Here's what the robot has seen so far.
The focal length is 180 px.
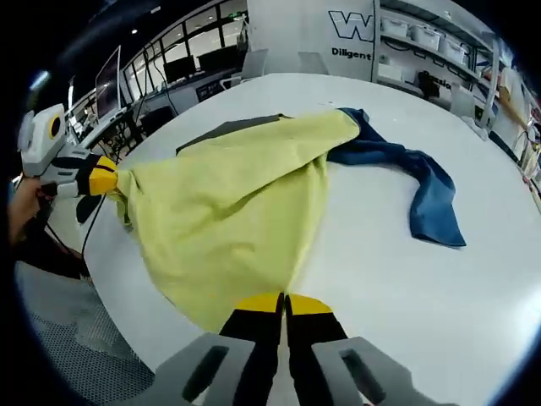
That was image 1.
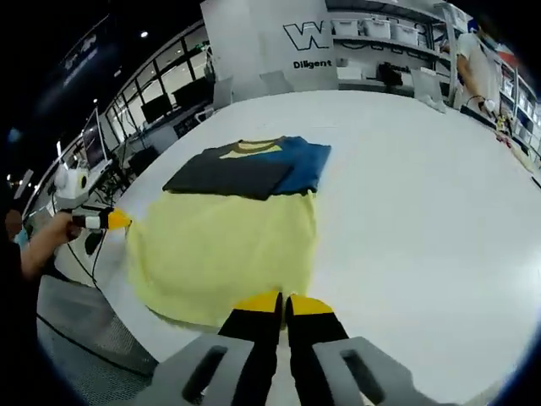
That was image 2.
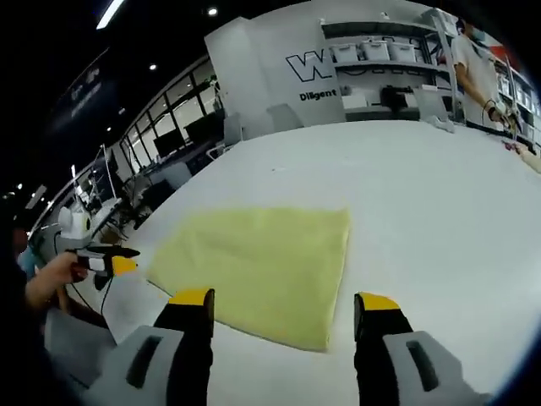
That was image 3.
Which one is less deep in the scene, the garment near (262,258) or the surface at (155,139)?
garment near (262,258)
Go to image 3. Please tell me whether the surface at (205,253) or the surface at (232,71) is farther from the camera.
surface at (232,71)
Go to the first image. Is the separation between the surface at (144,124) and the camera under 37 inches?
no
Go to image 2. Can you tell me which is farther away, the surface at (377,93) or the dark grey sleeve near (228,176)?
surface at (377,93)
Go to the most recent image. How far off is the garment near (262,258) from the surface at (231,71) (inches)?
110.3
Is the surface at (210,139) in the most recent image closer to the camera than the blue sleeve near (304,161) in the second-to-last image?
no
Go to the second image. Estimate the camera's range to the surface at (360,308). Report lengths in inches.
5.4
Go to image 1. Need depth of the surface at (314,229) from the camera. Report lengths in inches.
6.3
